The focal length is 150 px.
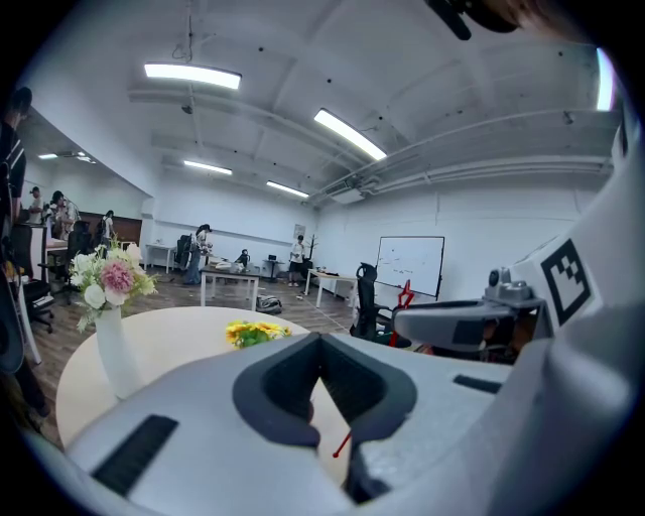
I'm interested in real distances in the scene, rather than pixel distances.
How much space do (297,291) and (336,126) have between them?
3722 millimetres

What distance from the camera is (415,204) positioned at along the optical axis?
105.94 inches

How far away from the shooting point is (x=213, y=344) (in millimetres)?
485

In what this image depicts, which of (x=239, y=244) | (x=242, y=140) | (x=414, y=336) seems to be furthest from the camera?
(x=239, y=244)

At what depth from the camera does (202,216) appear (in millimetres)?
3685

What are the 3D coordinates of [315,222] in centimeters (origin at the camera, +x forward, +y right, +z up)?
(573.2, -20.3, 136.5)

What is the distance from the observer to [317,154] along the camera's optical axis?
3.061 m

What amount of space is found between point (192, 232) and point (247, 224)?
1655 mm

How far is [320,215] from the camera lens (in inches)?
221.42

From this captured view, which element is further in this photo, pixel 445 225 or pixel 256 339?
pixel 445 225

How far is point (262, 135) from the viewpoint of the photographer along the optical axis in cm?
243.6

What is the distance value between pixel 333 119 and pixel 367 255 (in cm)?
280.7

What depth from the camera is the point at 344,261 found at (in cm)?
417.2

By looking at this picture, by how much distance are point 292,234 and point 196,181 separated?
3.529 metres

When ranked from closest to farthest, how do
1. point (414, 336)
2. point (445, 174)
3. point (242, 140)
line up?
1. point (414, 336)
2. point (445, 174)
3. point (242, 140)

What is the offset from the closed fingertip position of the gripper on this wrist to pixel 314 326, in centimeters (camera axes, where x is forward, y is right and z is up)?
(216.1, -10.7, -102.7)

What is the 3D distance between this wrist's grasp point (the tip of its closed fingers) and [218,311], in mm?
919

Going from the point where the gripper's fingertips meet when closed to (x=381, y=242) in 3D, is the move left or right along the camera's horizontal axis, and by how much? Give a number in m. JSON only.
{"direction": "right", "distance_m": 1.126}

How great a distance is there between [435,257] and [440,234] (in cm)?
66.7

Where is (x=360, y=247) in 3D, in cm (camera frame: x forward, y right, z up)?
(377.1, 99.0, 26.1)

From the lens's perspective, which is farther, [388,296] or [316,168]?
[316,168]

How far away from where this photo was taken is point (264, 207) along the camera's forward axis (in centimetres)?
467.4

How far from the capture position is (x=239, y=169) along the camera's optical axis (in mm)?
3550

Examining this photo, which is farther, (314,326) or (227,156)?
(227,156)

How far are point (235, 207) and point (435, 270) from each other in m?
5.168

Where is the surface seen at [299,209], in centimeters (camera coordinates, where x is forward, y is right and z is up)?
(534.1, -77.8, 176.9)

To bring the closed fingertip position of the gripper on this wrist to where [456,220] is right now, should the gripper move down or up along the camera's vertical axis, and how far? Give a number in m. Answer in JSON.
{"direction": "up", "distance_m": 0.685}
